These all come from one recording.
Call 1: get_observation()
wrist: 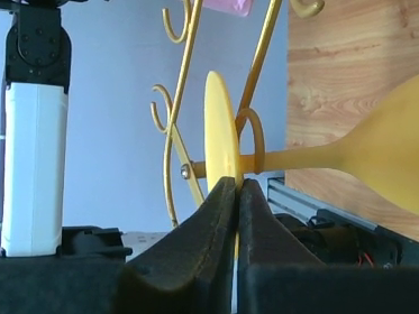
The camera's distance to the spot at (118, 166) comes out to 32.9 in.
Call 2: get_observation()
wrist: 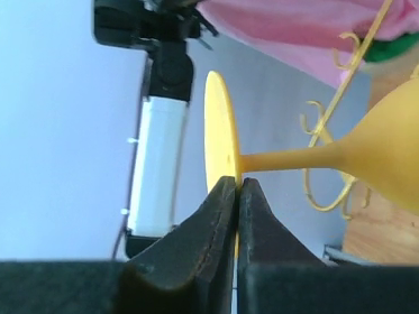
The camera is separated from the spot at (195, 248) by 3.5 in.
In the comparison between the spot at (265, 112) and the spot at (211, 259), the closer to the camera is the spot at (211, 259).
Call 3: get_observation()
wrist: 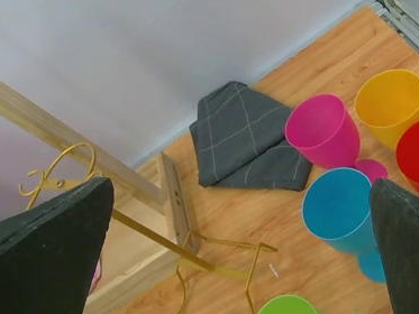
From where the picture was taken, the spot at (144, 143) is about 40.6 in away.
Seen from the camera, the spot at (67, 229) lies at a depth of 4.8 in.
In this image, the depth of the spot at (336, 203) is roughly 20.0 in.
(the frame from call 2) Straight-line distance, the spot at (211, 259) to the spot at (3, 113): 34.5 in.
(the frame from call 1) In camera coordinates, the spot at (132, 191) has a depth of 33.5 in.
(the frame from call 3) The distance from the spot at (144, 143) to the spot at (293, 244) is 19.2 in.
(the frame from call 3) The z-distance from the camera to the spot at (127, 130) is 39.3 in.
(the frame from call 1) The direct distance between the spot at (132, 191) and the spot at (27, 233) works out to 15.2 in.
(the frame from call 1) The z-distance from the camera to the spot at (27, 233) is 18.5 in.
